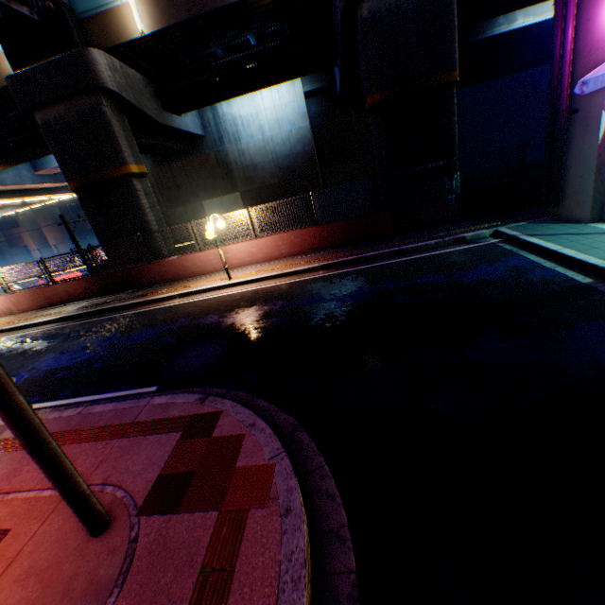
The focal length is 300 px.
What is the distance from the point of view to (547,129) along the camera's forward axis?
8.46 meters

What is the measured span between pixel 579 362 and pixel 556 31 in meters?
8.81

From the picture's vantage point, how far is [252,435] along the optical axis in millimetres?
3945

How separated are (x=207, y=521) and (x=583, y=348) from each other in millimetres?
5328

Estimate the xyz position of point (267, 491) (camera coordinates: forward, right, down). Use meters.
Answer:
(3.17, -0.37, 1.98)

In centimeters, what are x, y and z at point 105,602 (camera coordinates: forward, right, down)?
(258, -168, 256)

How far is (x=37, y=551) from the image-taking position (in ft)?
10.3

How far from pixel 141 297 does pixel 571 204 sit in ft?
48.8

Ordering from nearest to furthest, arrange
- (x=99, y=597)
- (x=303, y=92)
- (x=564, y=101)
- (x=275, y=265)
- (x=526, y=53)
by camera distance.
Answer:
(x=99, y=597) → (x=564, y=101) → (x=275, y=265) → (x=303, y=92) → (x=526, y=53)

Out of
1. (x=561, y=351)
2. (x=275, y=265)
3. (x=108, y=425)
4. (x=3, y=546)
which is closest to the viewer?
(x=3, y=546)

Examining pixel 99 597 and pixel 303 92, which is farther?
pixel 303 92

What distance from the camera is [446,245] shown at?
9.92 metres

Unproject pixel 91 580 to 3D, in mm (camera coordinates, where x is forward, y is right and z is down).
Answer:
(2766, -1932, 2545)

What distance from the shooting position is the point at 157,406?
5.05 meters

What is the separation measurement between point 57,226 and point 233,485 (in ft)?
246

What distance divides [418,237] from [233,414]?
9103 millimetres

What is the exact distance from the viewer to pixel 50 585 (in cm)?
281

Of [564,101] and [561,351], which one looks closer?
[561,351]

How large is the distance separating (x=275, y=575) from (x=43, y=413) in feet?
18.5

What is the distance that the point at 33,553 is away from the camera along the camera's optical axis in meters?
3.14

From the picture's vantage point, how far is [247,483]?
3305 mm

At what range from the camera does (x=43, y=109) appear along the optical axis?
12578mm

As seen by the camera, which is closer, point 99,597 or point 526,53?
point 99,597
